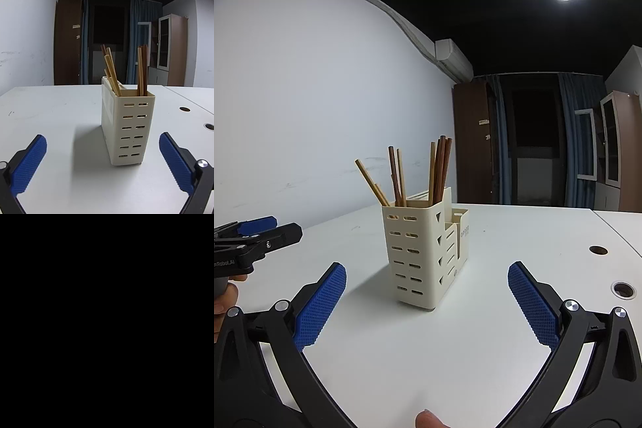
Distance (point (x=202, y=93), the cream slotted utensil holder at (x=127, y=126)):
104.2 cm
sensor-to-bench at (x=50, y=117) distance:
54.1 cm
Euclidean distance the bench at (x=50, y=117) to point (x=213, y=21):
281.1 cm
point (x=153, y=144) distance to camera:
41.2 cm
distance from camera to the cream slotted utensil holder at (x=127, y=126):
27.0 cm
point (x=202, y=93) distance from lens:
97.1 cm
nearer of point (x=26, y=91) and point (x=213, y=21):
Point (x=26, y=91)
